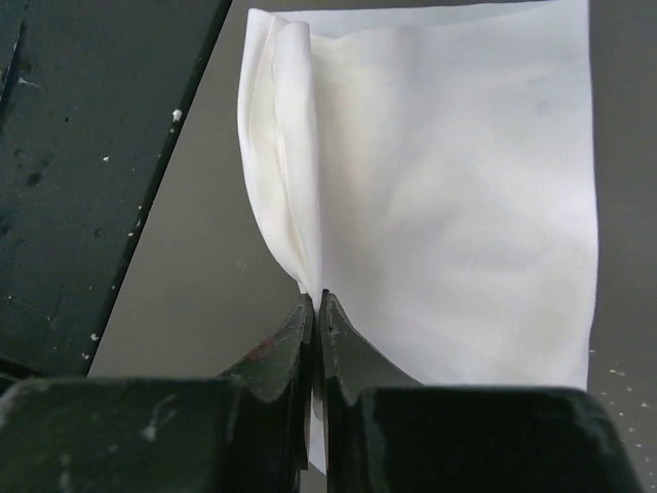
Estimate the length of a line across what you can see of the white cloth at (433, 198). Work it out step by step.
Physical size ≈ 13.6 cm
Edges: (252, 204), (594, 193)
Apparent size = √((594 - 252)² + (204 - 193)²) = 342 px
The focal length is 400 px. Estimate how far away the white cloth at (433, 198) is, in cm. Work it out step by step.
Depth = focal length × physical size / apparent size = 400 × 13.6 / 342 = 15.9 cm
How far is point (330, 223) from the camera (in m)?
0.164
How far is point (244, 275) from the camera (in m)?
0.169
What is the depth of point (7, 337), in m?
0.172
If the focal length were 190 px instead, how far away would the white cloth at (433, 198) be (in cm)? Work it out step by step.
Depth = focal length × physical size / apparent size = 190 × 13.6 / 342 = 7.6 cm
